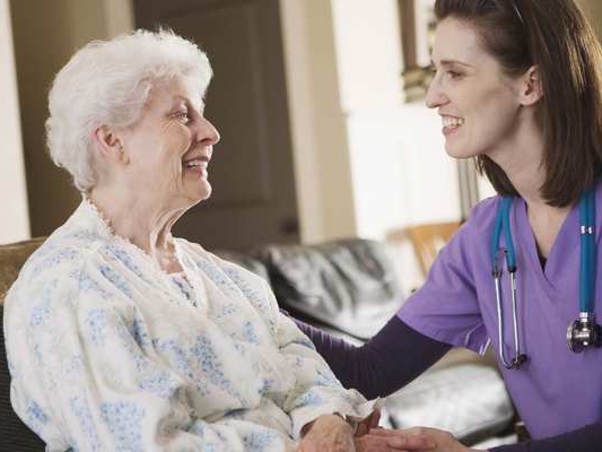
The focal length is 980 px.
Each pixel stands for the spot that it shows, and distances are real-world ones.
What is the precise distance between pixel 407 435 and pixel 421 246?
143 inches

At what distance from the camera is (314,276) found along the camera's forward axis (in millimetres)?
3304

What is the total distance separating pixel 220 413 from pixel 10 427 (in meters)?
0.30

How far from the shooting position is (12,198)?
337 centimetres

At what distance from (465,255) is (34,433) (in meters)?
0.84

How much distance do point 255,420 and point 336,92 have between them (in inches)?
137

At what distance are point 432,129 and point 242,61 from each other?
3.95 ft

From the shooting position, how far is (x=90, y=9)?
16.4 ft

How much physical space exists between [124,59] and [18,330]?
481mm

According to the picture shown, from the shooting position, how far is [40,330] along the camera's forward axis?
136 centimetres

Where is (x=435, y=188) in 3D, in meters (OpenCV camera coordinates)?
(0.75, -0.21, 5.45)

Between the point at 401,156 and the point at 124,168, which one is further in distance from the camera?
the point at 401,156

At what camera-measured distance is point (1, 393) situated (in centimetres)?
140

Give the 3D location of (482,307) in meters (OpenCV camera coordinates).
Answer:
(0.33, 0.15, 1.77)

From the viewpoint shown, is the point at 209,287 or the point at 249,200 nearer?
the point at 209,287

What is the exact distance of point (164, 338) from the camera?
1.43m

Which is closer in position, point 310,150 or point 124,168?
point 124,168

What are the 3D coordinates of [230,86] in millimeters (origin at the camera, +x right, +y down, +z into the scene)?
(-351, -699, 4911)

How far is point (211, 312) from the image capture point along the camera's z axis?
1.63 m

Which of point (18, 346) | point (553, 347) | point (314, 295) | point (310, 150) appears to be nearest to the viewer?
point (18, 346)

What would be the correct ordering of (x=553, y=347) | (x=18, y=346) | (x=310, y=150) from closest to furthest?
(x=18, y=346) < (x=553, y=347) < (x=310, y=150)

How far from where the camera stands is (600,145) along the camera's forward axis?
1.58 meters

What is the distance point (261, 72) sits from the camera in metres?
4.90
